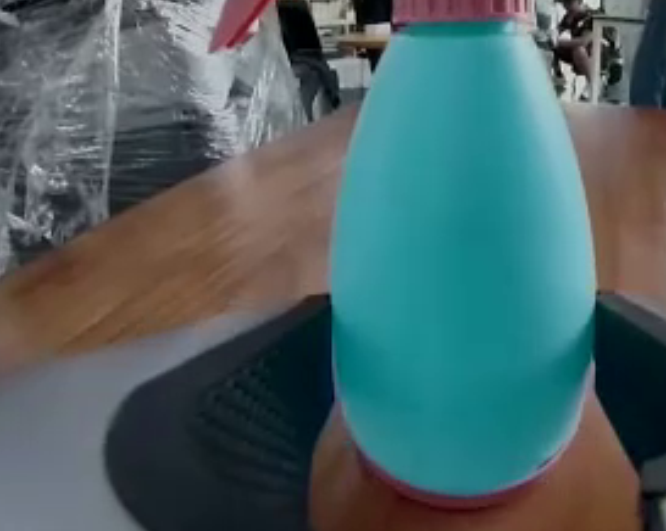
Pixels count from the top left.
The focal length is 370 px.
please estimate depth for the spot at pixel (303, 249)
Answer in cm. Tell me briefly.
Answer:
That's 24.1 cm.
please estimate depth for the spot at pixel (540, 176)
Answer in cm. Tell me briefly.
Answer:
That's 6.0 cm.
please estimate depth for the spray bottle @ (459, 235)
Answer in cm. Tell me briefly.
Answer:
That's 6.4 cm.
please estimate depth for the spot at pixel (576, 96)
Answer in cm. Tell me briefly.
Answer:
That's 227.7 cm.
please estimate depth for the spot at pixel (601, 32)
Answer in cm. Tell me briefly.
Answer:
That's 165.8 cm.
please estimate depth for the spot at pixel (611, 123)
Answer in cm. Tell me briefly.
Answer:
That's 30.3 cm.
